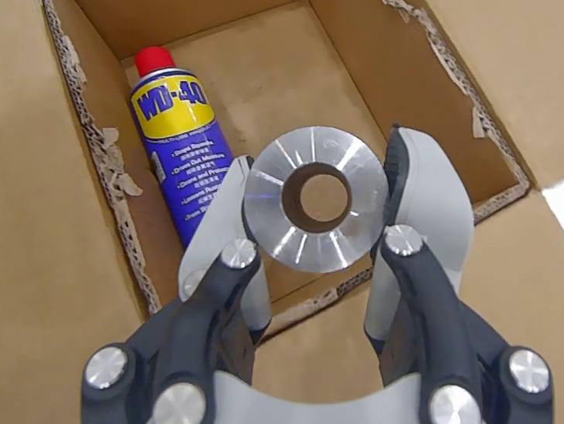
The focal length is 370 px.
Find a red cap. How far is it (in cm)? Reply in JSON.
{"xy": [152, 59], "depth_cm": 33.2}
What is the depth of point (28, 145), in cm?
19.2
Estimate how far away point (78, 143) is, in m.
0.197
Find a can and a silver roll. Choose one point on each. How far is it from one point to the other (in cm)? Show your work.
Can: pixel (190, 156), depth ≈ 29.5 cm
Silver roll: pixel (306, 243), depth ≈ 10.1 cm
Gap across the image ≈ 11.1 cm
Depth gap = 29.5 − 10.1 = 19.4 cm
Total distance = √(gap across the image² + depth gap²) = √(11.1² + 19.4²) = 22.4 cm
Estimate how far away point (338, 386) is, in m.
0.184
